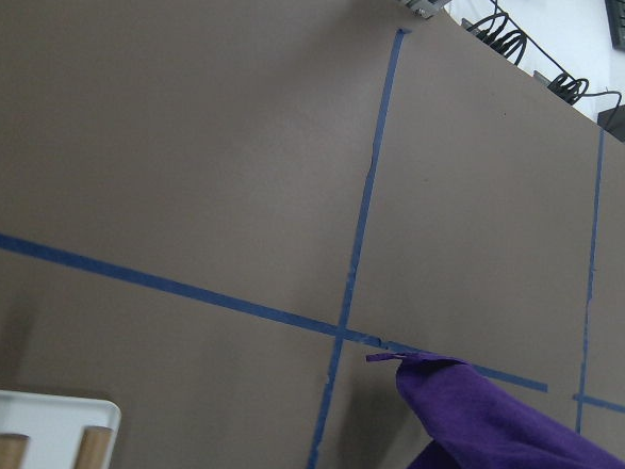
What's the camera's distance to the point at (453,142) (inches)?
22.7 inches.
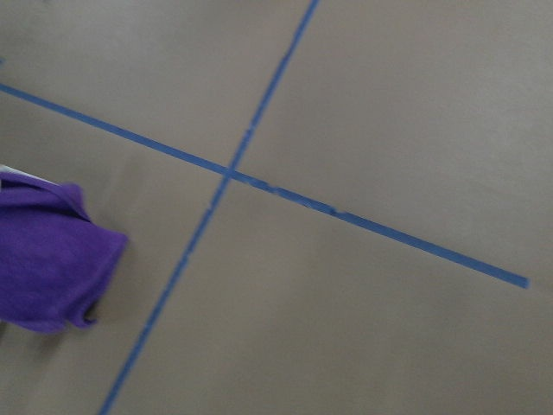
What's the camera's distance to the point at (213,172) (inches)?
18.1 inches.
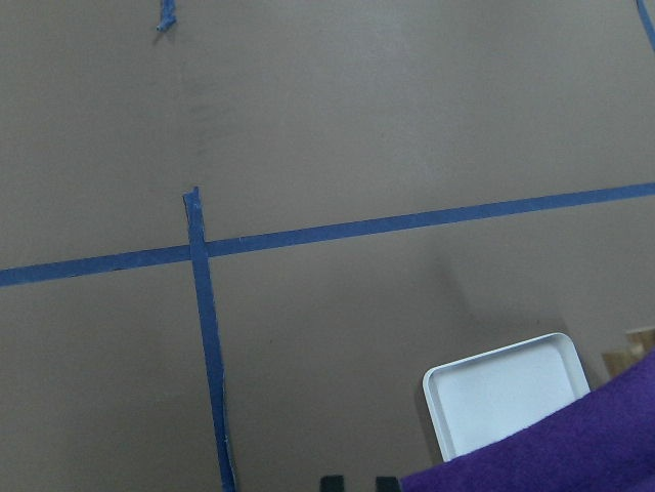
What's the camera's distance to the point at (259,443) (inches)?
10.6 inches.
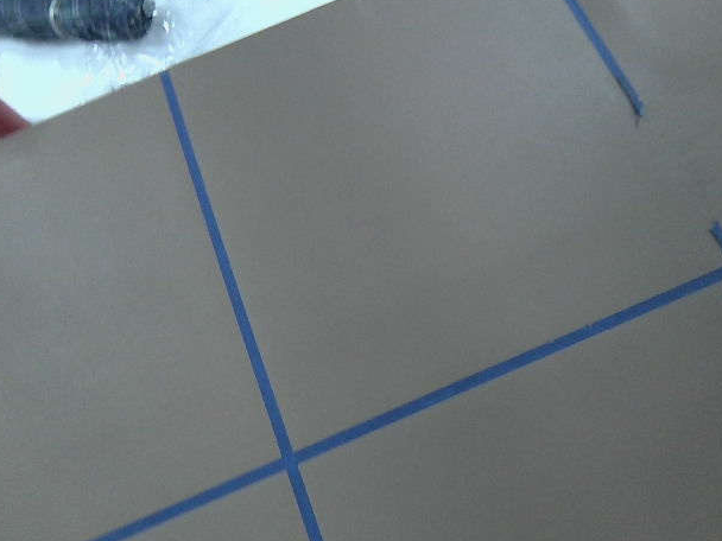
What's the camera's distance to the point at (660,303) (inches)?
17.6 inches.
